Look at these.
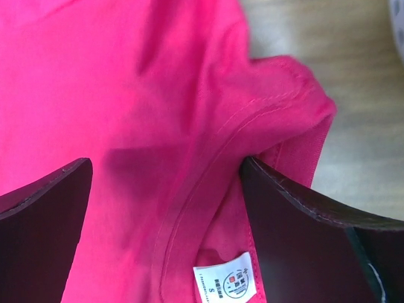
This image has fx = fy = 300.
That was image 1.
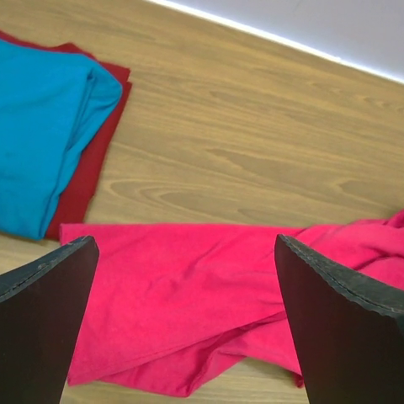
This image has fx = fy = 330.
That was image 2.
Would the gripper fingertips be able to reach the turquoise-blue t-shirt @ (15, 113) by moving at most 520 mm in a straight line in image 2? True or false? True
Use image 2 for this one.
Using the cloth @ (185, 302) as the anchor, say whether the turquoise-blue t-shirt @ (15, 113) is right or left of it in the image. Left
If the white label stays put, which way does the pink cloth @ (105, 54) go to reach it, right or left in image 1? Right
